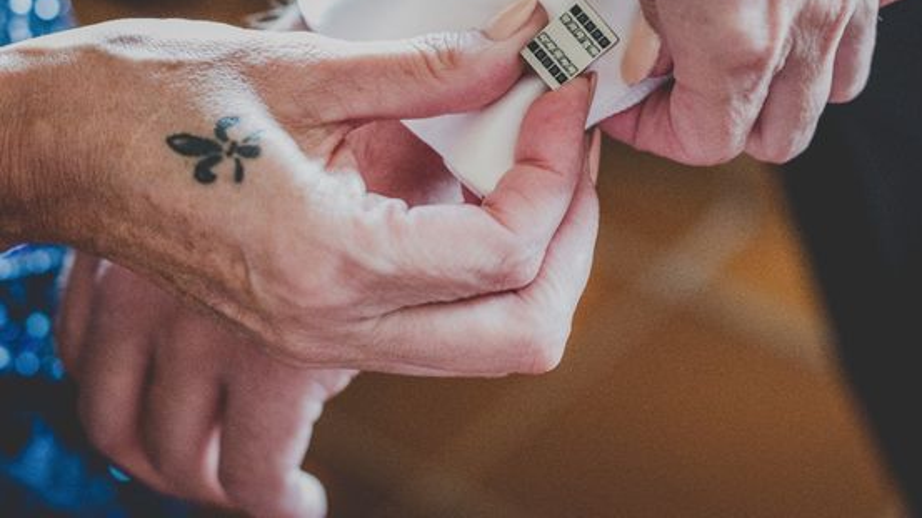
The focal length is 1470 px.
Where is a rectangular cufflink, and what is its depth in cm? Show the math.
Pixel: (569, 45)
Endpoints: (536, 70), (602, 19)
Span in pixels = √((602 - 536)² + (70 - 19)²) = 83 px
Real span ≈ 1.7 cm
Distance from the camera = focal length · real span / span in pixels = 1470 · 1.7 / 83 = 30.1 cm
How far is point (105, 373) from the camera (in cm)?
36.7
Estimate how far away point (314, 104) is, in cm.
28.1
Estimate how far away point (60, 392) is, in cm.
38.3
